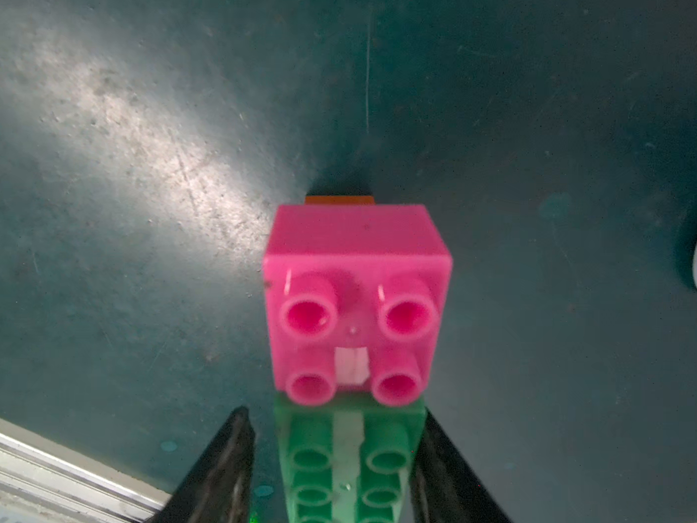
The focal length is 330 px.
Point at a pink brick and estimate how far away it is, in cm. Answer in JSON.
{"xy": [358, 264], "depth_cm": 6.0}
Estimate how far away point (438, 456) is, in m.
0.076
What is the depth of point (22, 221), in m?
0.164
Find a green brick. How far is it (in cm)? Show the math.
Pixel: (348, 442)
Edges: (281, 467), (411, 467)
Size in pixels = 411 - 281 = 130 px
Actual size ~ 3.1 cm
Distance = focal length * actual size / size in pixels = 330 * 3.1 / 130 = 7.9 cm
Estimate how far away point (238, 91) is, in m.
0.137
